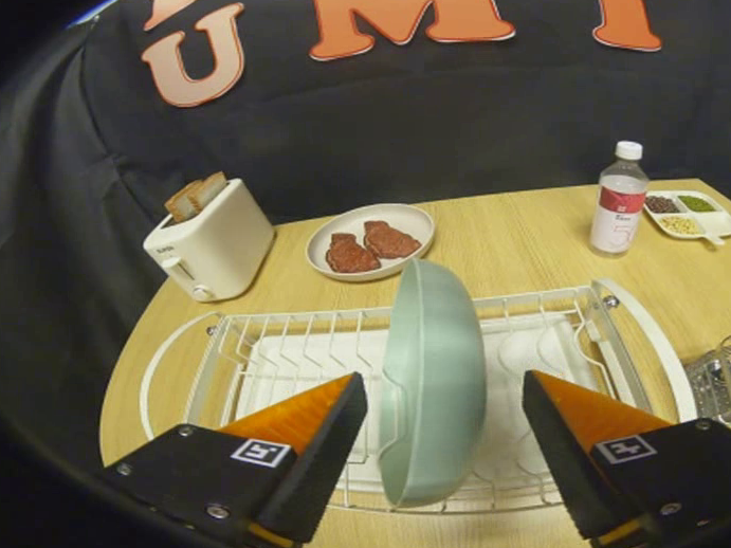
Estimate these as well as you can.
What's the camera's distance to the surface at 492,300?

Approximately 0.330 metres.

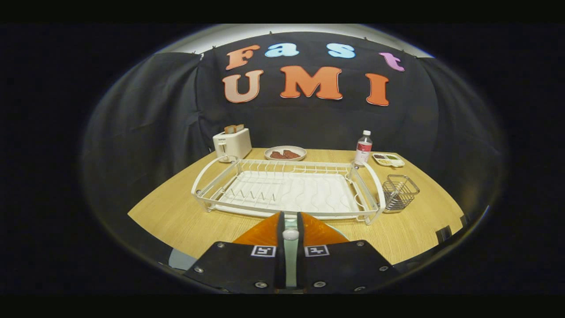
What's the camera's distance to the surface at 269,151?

Approximately 0.747 metres.

